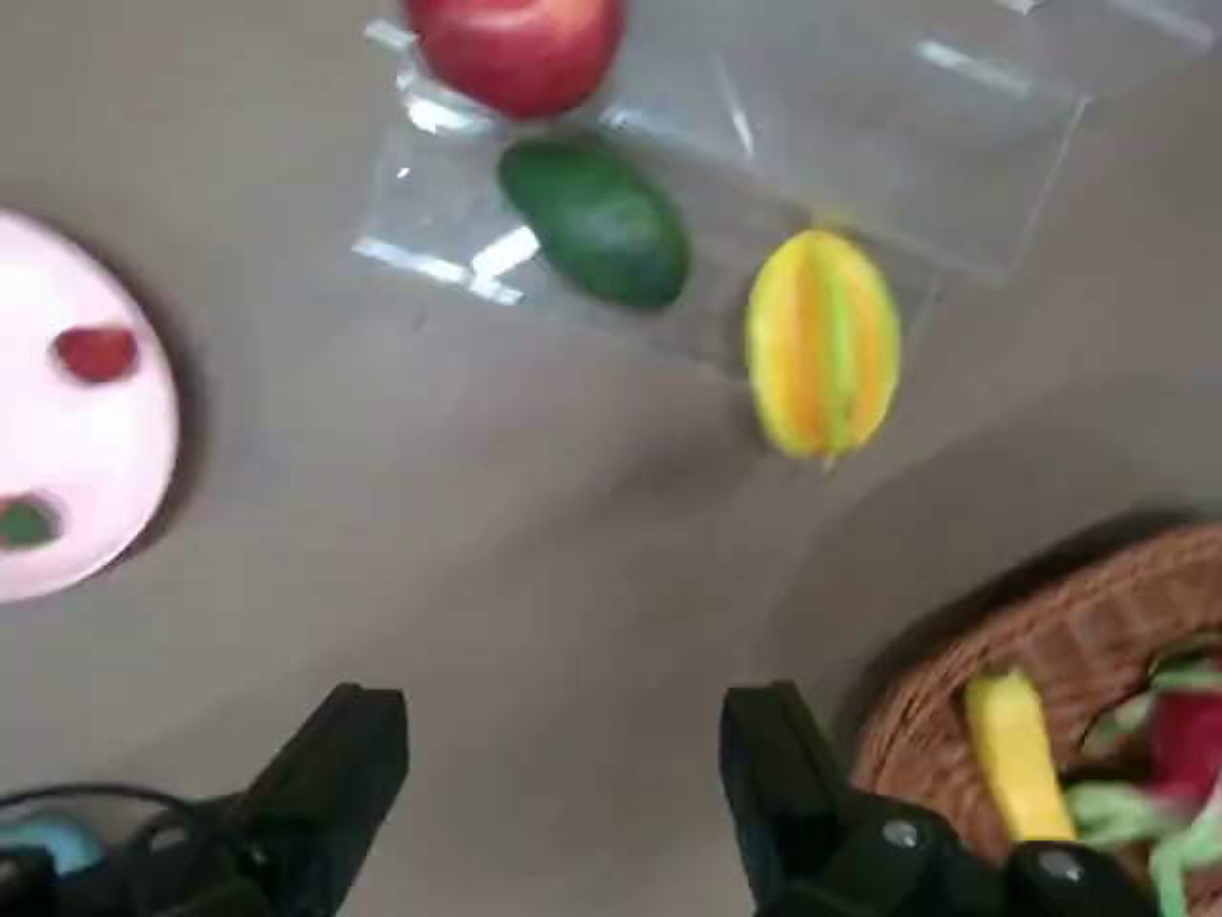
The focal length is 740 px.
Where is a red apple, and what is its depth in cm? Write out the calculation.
Pixel: (514, 46)
Endpoints: (422, 61), (613, 61)
Size in the image = 613 - 422 = 191 px
Actual size ≈ 6.3 cm
Distance = focal length × actual size / size in the image = 740 × 6.3 / 191 = 24.4 cm
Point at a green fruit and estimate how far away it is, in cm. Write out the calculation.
Pixel: (596, 222)
Endpoints: (517, 139), (676, 298)
Size in the image = √((676 - 517)² + (298 - 139)²) = 225 px
Actual size ≈ 10.0 cm
Distance = focal length × actual size / size in the image = 740 × 10.0 / 225 = 32.9 cm
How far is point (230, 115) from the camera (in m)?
0.367
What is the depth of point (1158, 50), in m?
0.389
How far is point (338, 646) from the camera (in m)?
0.434
